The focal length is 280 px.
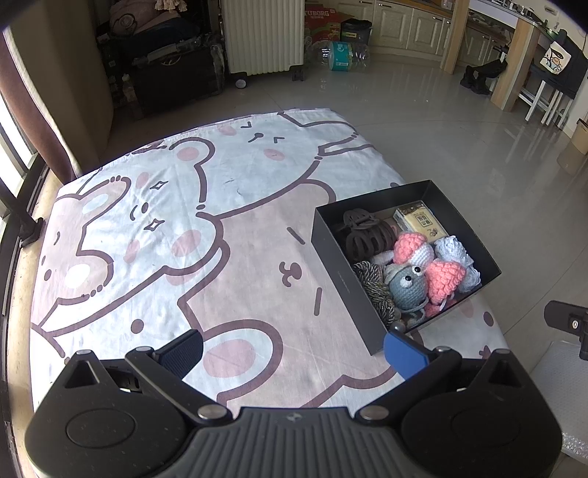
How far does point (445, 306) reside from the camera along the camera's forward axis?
1.031 ft

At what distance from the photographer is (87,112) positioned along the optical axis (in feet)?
1.972

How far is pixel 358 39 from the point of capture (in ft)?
3.787

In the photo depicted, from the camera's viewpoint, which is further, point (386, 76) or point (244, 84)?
point (386, 76)

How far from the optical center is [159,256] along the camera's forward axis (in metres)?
0.371

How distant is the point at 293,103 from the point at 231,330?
973mm

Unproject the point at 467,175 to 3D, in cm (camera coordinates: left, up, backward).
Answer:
(-59.3, 31.5, -75.6)

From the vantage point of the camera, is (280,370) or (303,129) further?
(303,129)

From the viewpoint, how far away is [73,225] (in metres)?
0.416

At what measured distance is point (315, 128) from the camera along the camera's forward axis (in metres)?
0.540

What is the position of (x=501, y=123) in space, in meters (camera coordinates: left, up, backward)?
(-1.194, 0.830, -1.058)

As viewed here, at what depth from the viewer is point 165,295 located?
0.340 metres

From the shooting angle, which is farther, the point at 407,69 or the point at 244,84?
the point at 407,69

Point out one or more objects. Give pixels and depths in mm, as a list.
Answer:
- black box [340, 272]: 314 mm
- printed bedsheet [184, 257]: 369 mm

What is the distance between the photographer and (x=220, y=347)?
30.8 centimetres

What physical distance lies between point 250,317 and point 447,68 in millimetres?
2279

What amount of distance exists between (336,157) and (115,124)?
42.75 inches

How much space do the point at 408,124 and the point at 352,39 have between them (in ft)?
2.707
